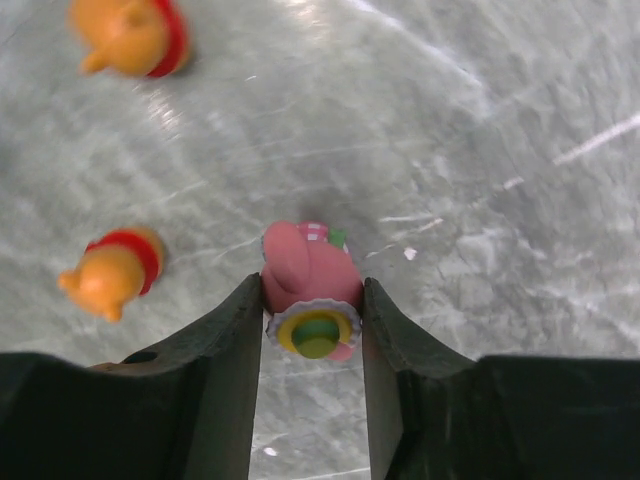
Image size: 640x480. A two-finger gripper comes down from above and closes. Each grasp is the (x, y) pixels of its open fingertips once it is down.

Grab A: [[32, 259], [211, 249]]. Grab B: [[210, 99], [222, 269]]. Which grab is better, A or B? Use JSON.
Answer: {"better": "A", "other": "misses"}

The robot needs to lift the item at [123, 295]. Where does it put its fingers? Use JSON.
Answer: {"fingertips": [[125, 181], [130, 331]]}

